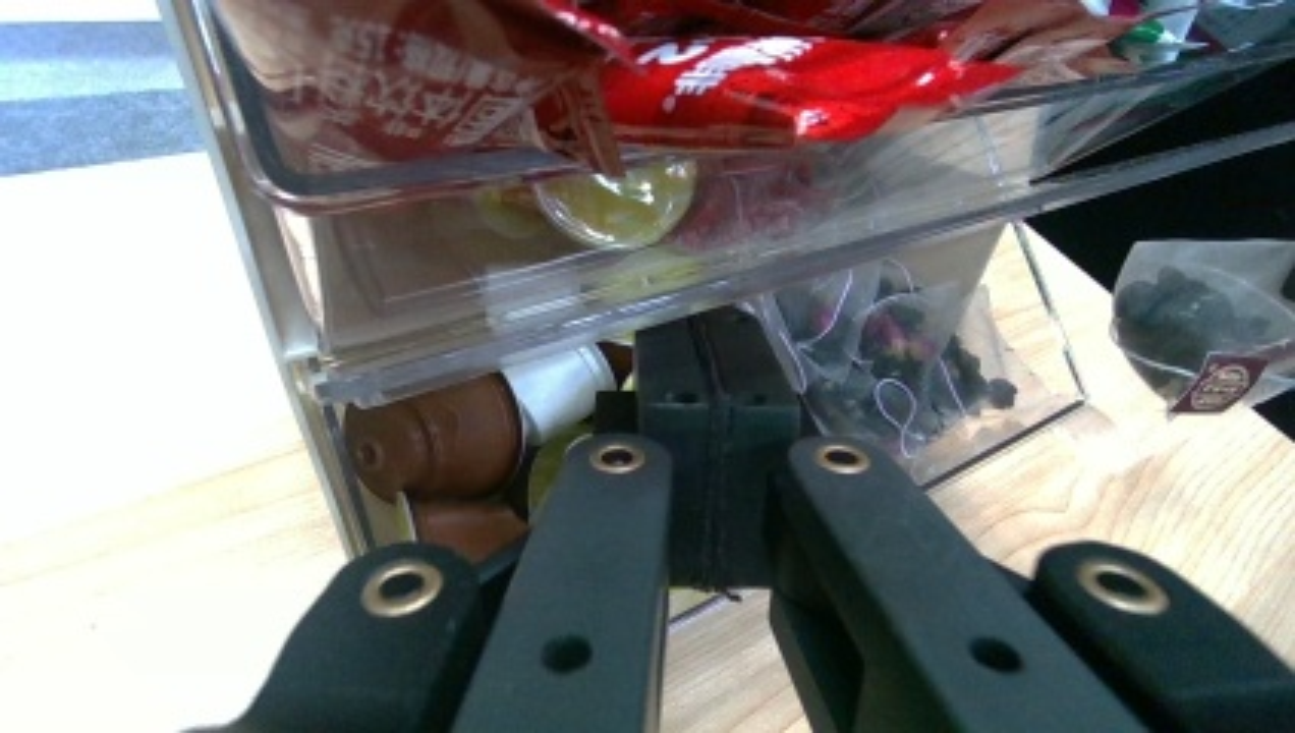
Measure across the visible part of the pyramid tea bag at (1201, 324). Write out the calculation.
Physical span: about 4.6 cm
Edge pixels: (1201, 242), (1201, 410)
Span in pixels = 410 - 242 = 168 px
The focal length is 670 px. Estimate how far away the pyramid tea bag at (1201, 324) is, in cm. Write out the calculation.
Depth = focal length * physical span / span in pixels = 670 * 4.6 / 168 = 18.3 cm
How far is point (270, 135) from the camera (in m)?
0.063
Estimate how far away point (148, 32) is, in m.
1.388
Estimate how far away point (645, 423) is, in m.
0.091
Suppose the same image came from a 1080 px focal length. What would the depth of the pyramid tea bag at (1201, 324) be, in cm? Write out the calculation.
Depth = focal length * physical span / span in pixels = 1080 * 4.6 / 168 = 29.6 cm
